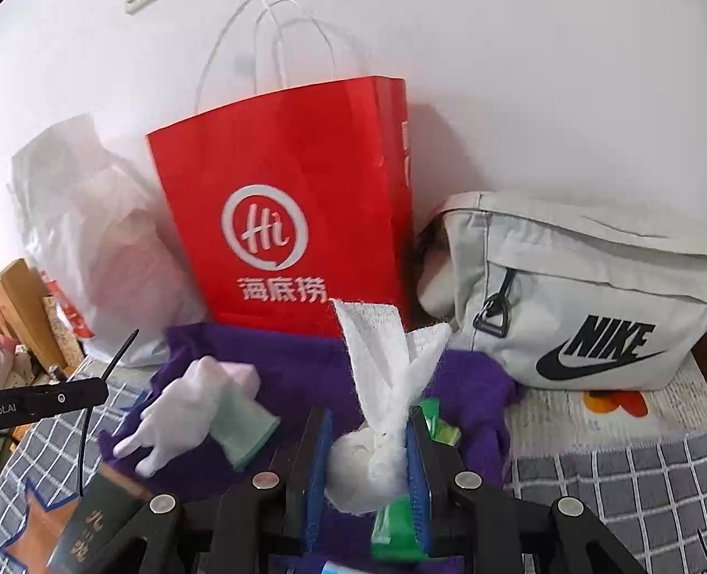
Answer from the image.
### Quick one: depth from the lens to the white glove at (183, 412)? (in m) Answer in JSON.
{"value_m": 0.25}

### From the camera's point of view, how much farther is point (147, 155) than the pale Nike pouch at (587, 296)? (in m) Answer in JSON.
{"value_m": 0.17}

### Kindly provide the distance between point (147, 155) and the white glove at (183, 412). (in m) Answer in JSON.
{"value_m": 0.37}

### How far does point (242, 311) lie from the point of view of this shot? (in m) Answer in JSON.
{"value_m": 0.37}

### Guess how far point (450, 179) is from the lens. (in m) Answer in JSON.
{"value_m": 0.36}

